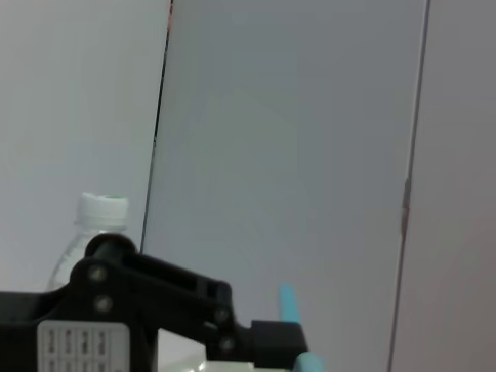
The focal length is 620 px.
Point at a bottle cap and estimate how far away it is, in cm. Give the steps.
Pixel: (98, 210)
Edges: (78, 208), (126, 213)
Apparent size = √((126 − 78)² + (213 − 208)²) = 48 px
True size ≈ 2.9 cm
Depth = focal length × true size / apparent size = 620 × 2.9 / 48 = 37.5 cm
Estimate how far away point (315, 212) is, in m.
0.62
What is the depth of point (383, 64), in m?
0.58
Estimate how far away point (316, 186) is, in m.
0.62
